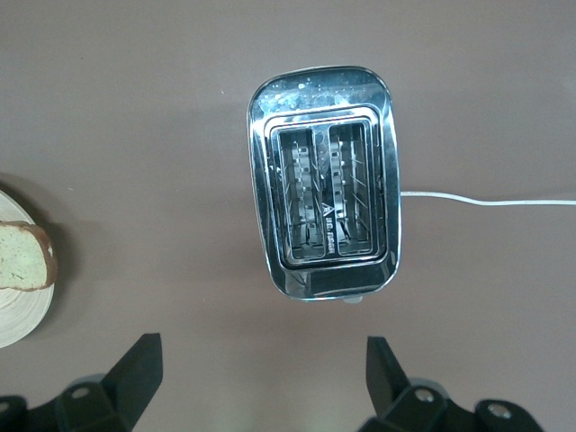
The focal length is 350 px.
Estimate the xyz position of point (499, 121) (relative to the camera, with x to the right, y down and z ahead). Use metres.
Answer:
(0.315, -0.146, 0.522)

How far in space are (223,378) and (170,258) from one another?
24.2 cm

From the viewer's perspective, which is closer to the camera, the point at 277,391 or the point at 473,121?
the point at 473,121

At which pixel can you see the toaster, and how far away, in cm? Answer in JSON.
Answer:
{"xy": [324, 180], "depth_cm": 36.8}

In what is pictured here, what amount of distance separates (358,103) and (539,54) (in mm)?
356

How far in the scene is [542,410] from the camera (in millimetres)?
629

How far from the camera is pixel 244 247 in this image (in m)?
0.58

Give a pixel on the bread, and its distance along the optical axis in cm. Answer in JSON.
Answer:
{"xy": [23, 256], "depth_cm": 52.9}

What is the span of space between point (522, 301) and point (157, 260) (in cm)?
62.0

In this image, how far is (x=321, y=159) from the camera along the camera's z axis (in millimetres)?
363

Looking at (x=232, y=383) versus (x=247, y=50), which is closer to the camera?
(x=247, y=50)

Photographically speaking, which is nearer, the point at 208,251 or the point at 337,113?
the point at 337,113

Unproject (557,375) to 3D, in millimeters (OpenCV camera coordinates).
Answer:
(473, 281, 612)

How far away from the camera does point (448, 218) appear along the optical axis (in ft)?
1.82

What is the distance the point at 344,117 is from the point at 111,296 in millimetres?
505

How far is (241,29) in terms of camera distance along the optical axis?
1.652 ft

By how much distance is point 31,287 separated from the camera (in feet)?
1.78

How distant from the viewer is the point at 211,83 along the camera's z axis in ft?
1.71

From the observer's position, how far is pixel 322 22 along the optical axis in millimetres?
499
